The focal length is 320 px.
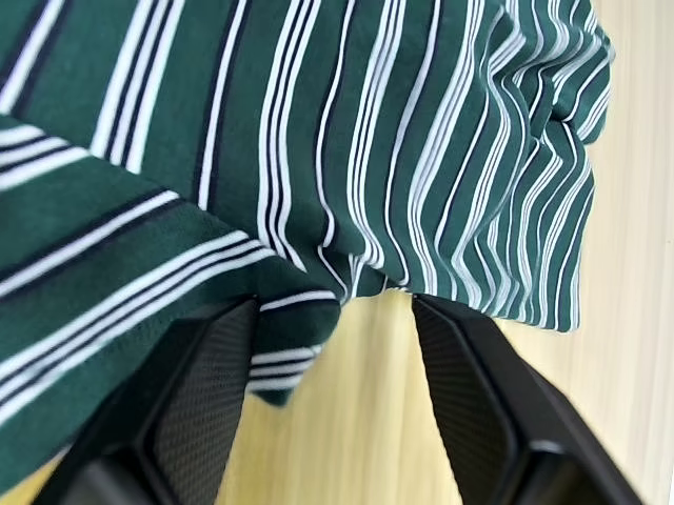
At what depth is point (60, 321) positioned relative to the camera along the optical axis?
0.083 m

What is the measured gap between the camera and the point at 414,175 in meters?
0.148

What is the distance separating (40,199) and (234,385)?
6.7cm

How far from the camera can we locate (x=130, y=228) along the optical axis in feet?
0.280

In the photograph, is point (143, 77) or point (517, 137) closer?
point (143, 77)

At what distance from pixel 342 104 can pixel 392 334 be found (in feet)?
0.324

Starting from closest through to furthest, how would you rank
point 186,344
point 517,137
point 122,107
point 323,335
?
1. point 186,344
2. point 122,107
3. point 323,335
4. point 517,137

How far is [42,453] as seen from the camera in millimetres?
84

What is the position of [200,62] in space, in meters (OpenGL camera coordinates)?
(-0.039, 0.060, -0.092)

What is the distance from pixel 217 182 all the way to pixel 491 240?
15.8 centimetres

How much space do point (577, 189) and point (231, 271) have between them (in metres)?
0.273

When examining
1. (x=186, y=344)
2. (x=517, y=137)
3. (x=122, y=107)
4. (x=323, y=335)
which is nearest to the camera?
(x=186, y=344)

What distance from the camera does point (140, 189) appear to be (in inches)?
3.39

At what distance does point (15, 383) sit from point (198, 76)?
0.313ft

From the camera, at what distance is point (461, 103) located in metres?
0.155

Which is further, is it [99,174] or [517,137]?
[517,137]

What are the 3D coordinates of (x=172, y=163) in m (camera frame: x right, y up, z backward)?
(-0.046, 0.030, -0.089)

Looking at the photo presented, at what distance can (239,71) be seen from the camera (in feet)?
0.320

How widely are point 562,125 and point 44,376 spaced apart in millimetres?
313

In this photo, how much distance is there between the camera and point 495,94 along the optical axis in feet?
0.566

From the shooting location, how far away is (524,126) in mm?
197

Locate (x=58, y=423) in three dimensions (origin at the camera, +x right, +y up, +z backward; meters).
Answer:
(-0.075, -0.041, -0.086)

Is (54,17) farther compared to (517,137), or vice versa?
(517,137)
